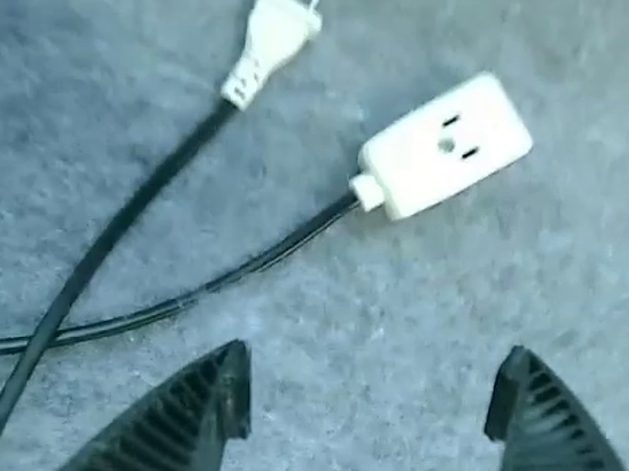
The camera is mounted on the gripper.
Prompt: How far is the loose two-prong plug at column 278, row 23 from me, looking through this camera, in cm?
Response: 19.9

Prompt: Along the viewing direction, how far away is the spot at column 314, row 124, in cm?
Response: 20.6

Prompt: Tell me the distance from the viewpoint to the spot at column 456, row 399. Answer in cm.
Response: 20.1

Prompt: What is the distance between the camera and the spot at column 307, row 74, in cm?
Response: 20.8

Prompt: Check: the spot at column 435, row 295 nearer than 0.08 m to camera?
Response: No.

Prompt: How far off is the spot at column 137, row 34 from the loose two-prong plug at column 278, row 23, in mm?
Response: 47

